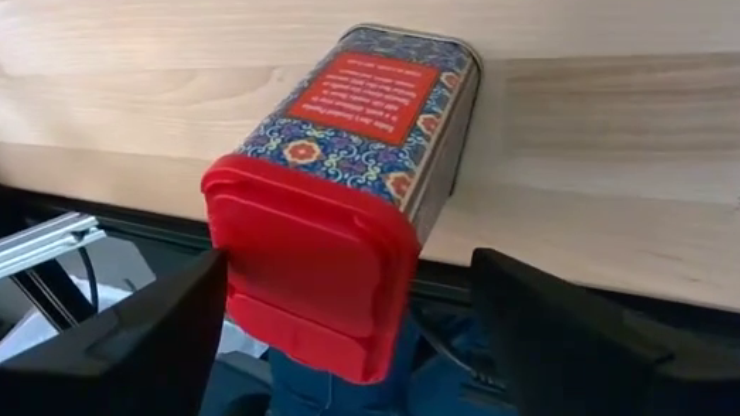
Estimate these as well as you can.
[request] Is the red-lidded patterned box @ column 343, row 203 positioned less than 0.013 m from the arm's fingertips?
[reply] no
